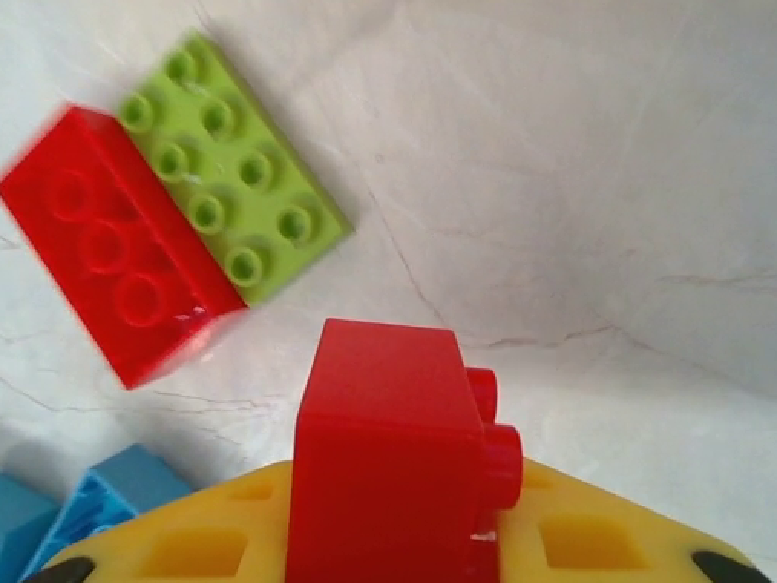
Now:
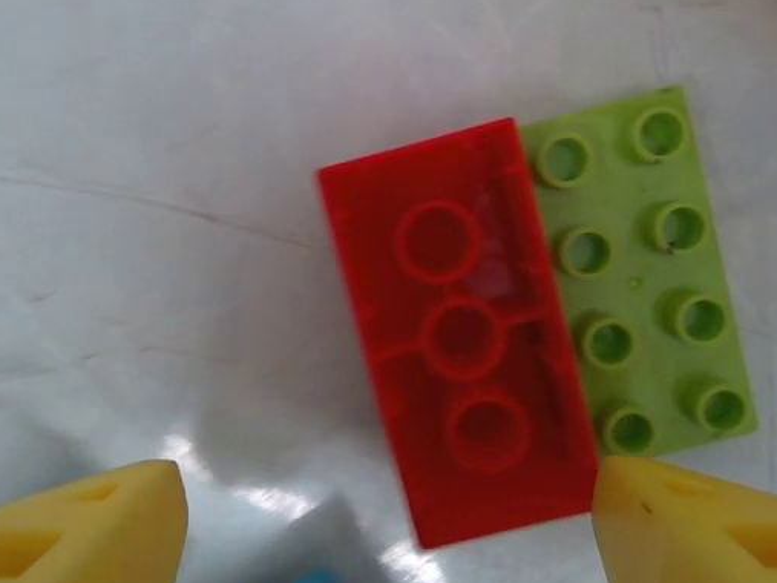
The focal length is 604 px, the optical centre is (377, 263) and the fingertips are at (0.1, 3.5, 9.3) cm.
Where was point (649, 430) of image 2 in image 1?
[255, 262]
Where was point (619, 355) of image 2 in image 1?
[215, 218]
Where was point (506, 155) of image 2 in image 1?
[80, 128]
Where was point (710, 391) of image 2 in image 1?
[275, 215]
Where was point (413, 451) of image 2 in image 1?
[101, 328]
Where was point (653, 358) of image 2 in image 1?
[241, 210]
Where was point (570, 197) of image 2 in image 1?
[153, 133]
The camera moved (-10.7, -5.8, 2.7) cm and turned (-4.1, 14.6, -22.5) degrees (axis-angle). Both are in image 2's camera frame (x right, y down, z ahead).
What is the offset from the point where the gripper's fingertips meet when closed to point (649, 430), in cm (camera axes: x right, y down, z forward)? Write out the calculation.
In image 1: (255, 262)
Lens distortion: small
Corrected for the turn = (255, 262) rotated by (4.1, -14.6, 22.5) degrees = (105, 135)
Shift in x = 105 - 649 = -544 px
Pixels from centre = 105 - 377 = -272 px
Depth = (focal length * move right - pixels from centre * move ahead) / shift = (604 * (-10.7) - (-272) * 2.7) / (-544) = (-6462.8 - (-734.4)) / (-544) = -5728.4 / (-544) = 10.5 cm
Right of the camera = (x - centre x) * depth / focal length = (649 - 377) * 10.5 / 604 = 4.7 cm
Down from the camera = (y - centre y) * depth / focal length = (430 - 263) * 10.5 / 604 = 2.9 cm
Offset = (right, down, depth) - fingertips = (4.7, 2.9, 10.5) - (0.1, 3.5, 9.3) = (4.6, -0.6, 1.2) cm
If I closed now, would that point be between the fingertips? maybe
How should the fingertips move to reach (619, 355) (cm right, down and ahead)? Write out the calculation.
In image 1: (215, 218)
Lens distortion: small
Corrected for the turn = (215, 218) rotated by (4.1, -14.6, 22.5) degrees = (78, 70)
Shift in x = 78 - 619 = -541 px
Pixels from centre = 78 - 377 = -299 px
Depth = (focal length * move right - pixels from centre * move ahead) / shift = (604 * (-10.7) - (-299) * 2.7) / (-541) = (-6462.8 - (-807.3)) / (-541) = -5655.5 / (-541) = 10.5 cm
Right of the camera = (x - centre x) * depth / focal length = (619 - 377) * 10.5 / 604 = 4.2 cm
Down from the camera = (y - centre y) * depth / focal length = (355 - 263) * 10.5 / 604 = 1.6 cm
Offset = (right, down, depth) - fingertips = (4.2, 1.6, 10.5) - (0.1, 3.5, 9.3) = (4.1, -1.9, 1.2) cm
If I closed now, would that point be between the fingertips? no
